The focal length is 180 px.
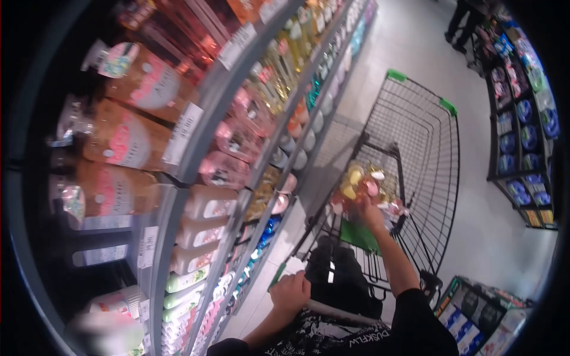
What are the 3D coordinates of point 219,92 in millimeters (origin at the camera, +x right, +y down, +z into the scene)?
(-112, -148, 268)

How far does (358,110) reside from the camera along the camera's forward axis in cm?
128.8

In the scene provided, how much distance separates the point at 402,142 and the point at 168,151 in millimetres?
948

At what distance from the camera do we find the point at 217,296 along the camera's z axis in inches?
32.25

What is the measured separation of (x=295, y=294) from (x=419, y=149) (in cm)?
87.1

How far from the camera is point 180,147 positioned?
254 millimetres

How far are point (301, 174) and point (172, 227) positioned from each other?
96.3 cm

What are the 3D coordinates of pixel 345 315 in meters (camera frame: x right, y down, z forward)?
(0.148, 0.335, 0.343)

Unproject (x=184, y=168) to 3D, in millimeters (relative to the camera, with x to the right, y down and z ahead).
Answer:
(-166, -20, 265)

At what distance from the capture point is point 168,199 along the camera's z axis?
264 mm

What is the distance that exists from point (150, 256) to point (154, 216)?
0.083 meters

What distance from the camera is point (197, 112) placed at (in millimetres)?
252

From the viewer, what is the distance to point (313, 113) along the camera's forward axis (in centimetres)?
91.3

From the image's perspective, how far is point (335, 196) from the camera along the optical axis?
0.750m

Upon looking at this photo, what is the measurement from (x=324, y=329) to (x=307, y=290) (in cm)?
10.8

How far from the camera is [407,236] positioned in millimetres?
680

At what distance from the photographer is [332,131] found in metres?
1.282

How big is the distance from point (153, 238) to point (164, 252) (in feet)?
0.125
